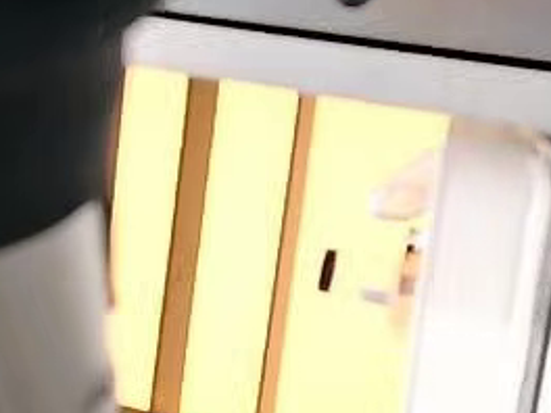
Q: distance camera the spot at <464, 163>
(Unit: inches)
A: 22.5 inches.
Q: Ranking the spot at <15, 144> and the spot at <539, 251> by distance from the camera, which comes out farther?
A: The spot at <539, 251>.
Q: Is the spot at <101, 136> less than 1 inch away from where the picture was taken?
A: No.
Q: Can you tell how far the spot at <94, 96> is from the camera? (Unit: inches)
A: 2.7 inches.
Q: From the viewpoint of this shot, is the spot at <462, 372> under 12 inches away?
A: No.
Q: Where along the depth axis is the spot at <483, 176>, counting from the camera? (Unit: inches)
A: 22.4 inches.
